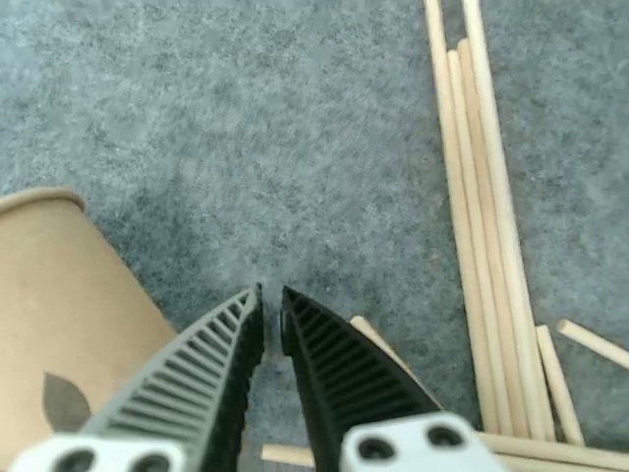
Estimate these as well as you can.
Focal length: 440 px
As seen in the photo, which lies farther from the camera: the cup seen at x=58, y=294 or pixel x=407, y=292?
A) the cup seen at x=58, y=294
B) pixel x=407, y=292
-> B) pixel x=407, y=292
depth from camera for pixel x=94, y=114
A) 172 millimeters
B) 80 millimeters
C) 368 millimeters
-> A) 172 millimeters
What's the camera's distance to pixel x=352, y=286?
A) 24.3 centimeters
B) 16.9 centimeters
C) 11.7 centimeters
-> B) 16.9 centimeters
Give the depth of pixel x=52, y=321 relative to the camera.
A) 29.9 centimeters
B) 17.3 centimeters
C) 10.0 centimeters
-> C) 10.0 centimeters
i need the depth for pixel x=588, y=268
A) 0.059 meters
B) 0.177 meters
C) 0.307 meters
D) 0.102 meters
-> B) 0.177 meters
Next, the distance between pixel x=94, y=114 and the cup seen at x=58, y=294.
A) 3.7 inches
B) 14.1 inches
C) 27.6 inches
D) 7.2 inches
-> A) 3.7 inches
